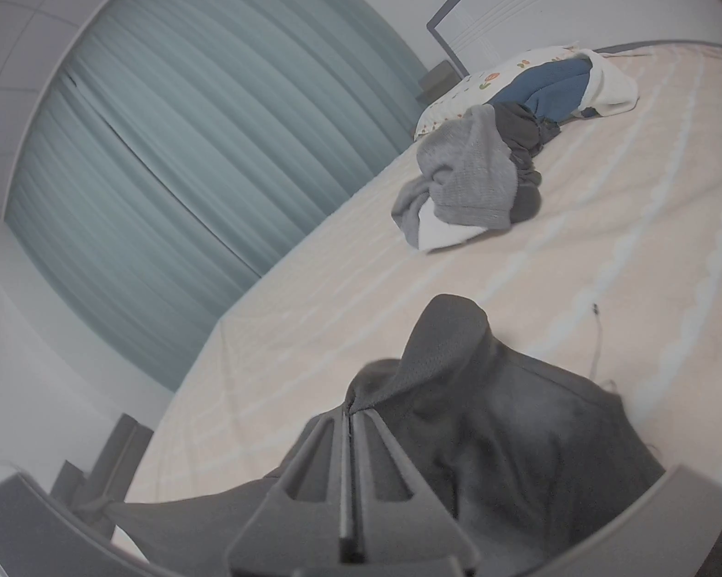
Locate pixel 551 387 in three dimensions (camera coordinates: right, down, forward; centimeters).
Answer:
(10.4, 5.3, 10.4)

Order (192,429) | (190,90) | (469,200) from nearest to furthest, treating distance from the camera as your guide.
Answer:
(469,200), (192,429), (190,90)

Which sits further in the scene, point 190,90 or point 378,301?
point 190,90

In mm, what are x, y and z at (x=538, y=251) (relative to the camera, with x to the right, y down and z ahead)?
(168, -35, 195)

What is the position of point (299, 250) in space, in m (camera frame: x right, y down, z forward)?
(-0.271, -0.168, 1.022)

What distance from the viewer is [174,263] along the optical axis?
1.337 m

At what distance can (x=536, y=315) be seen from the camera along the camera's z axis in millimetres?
160

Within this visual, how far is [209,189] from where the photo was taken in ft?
3.964

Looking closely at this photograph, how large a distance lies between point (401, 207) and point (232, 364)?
53.6cm

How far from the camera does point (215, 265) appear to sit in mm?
1405

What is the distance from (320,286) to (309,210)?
3.343 ft

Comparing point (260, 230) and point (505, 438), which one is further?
point (260, 230)

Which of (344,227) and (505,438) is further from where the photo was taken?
(344,227)

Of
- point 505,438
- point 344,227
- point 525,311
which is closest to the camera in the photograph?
point 505,438

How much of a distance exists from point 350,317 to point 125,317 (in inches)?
85.23

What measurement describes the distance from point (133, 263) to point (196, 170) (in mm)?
843

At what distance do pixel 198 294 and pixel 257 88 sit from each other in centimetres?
138.6

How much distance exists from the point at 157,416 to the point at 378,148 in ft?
9.127

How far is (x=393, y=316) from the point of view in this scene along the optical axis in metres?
0.277

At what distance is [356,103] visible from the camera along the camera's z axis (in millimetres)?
1173

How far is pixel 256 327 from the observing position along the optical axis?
0.621m

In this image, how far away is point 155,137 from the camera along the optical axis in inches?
38.62

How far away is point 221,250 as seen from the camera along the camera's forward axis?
1.376 m
